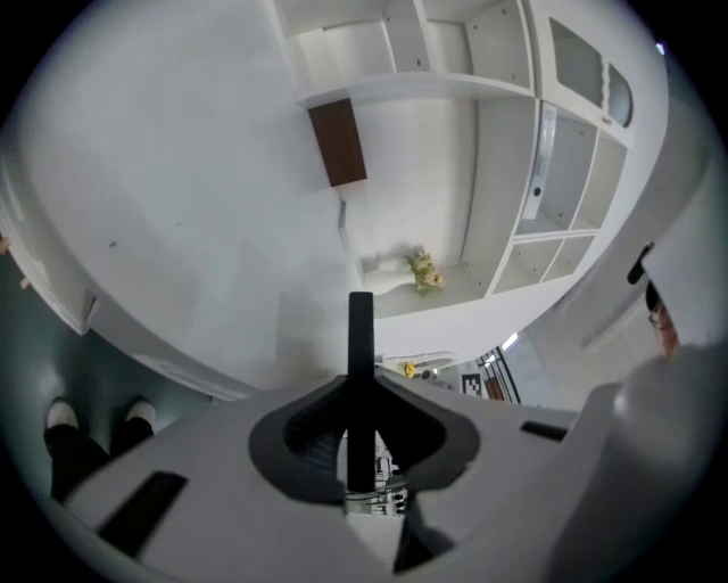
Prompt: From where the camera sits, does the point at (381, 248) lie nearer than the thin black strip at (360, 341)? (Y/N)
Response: N

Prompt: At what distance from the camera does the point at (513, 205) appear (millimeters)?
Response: approx. 367 mm

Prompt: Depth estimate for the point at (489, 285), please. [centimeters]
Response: approx. 58.0 cm

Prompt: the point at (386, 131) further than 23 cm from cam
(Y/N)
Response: Y

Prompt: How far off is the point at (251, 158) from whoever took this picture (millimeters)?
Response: approx. 104 mm

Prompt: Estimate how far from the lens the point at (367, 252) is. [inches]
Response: approx. 28.1 in

